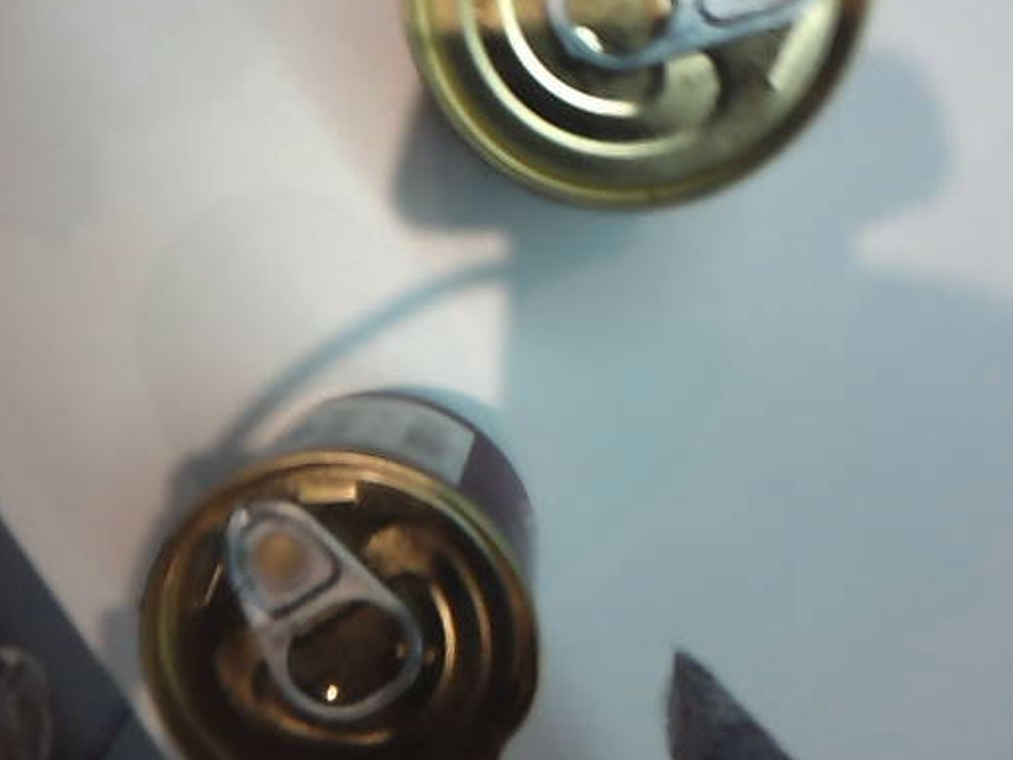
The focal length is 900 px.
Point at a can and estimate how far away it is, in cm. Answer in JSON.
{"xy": [342, 632], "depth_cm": 11.7}
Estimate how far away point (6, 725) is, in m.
0.085
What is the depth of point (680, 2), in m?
0.106
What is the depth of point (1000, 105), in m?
0.134
